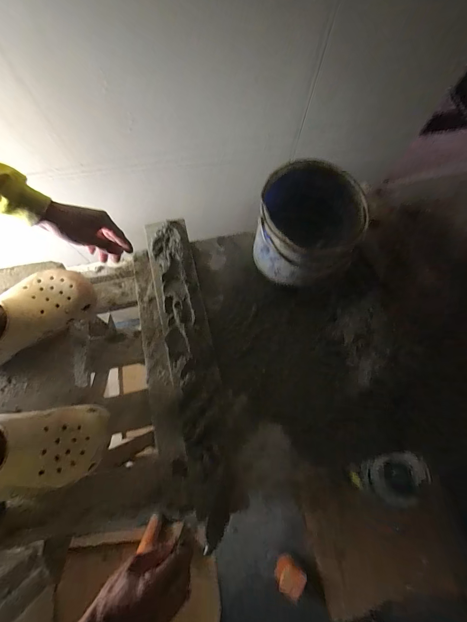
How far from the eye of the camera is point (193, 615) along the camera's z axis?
1.22 m

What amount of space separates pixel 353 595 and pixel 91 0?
6.397ft

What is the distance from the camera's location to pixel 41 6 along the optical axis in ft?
0.98

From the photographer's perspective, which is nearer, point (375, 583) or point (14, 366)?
point (14, 366)

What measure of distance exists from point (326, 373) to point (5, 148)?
2.191 ft

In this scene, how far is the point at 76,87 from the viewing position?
401mm

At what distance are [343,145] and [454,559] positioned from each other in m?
1.71

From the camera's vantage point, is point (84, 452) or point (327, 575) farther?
point (327, 575)

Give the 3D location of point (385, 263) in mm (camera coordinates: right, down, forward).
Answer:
(340, -108, 659)

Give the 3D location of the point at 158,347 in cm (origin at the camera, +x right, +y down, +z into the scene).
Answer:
(-15.1, 7.1, 58.8)

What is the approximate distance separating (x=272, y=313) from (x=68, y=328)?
38.7 cm

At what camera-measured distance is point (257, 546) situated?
137.6cm

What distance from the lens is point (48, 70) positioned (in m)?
0.37

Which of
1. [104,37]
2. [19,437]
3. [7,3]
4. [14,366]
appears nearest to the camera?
[7,3]

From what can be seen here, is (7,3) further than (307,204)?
No

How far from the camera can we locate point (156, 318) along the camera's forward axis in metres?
0.60

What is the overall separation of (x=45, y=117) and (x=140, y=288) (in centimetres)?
32.3

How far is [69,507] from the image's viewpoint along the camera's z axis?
1.788 feet

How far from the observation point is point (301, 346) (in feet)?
1.97

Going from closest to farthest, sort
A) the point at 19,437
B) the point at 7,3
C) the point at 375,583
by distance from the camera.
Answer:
the point at 7,3 < the point at 19,437 < the point at 375,583

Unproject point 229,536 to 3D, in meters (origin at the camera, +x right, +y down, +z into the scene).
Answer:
(-0.018, 1.029, 1.391)

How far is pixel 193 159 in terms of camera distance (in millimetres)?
551

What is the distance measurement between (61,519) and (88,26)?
29.80 inches
